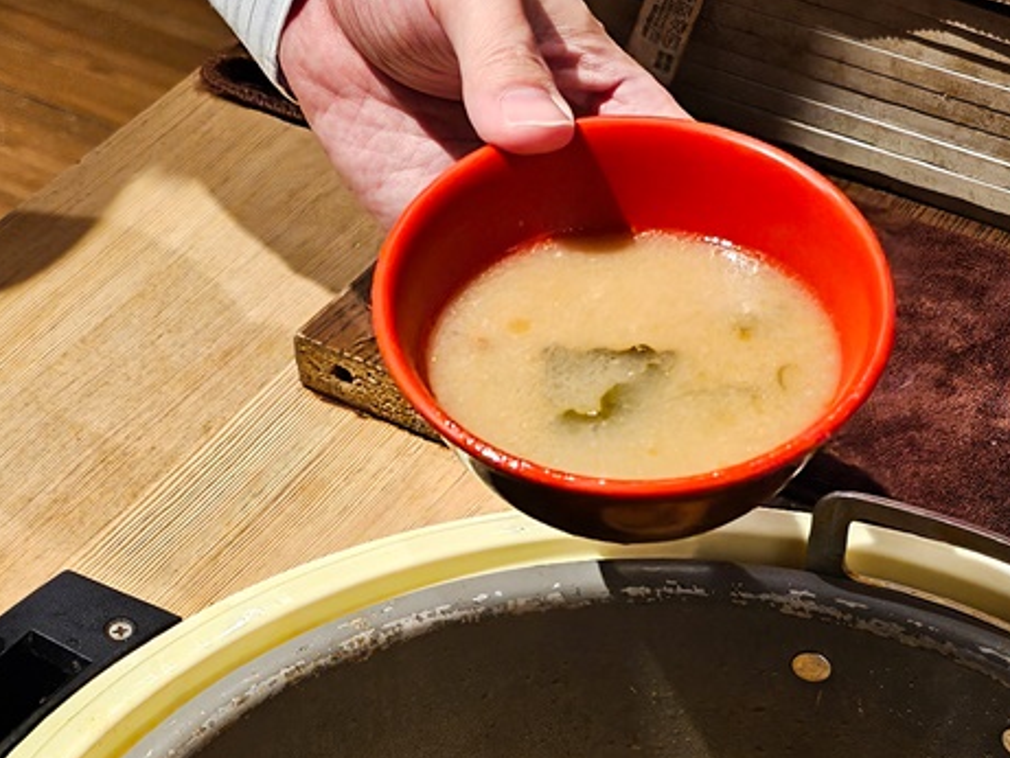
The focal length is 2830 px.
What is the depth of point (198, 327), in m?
0.902
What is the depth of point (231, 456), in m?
0.859
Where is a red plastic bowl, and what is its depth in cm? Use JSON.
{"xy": [616, 202], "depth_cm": 69.5}
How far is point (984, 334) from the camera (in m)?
0.898
